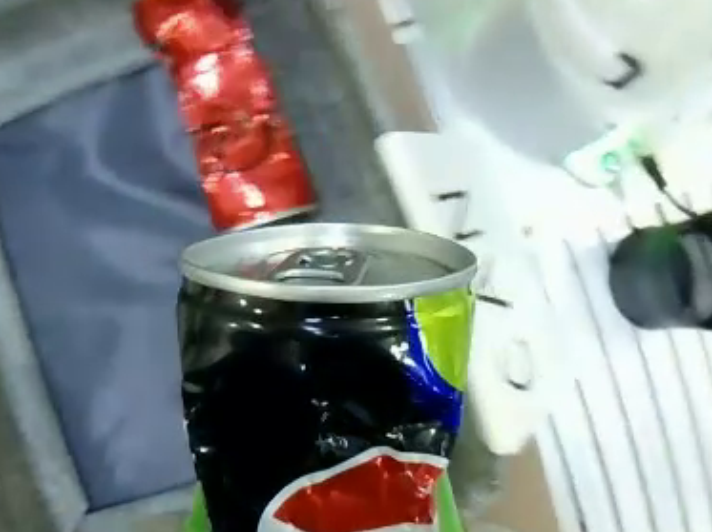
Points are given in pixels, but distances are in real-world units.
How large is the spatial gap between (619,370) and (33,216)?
1.181 feet

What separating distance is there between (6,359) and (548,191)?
0.325 metres

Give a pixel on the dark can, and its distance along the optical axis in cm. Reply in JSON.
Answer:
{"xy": [325, 456], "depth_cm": 10.2}

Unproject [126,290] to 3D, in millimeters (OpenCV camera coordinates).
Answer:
(-118, 12, 346)

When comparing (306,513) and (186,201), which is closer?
(306,513)

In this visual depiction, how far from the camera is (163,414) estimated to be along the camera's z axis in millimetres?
341

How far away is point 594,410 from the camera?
41.0 cm

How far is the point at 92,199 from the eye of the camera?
349 millimetres

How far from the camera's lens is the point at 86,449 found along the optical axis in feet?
1.078

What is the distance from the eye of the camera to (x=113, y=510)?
32.5 cm

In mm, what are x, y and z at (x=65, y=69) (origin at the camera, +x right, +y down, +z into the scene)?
(-148, -106, 331)

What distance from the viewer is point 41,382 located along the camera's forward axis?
0.328 meters

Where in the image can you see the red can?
(226, 100)

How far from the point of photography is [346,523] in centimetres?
10.2

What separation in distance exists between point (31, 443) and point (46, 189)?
5.34 inches

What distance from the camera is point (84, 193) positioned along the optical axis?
1.143 feet

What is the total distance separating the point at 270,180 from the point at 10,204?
148 mm

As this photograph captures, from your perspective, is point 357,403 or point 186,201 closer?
point 357,403
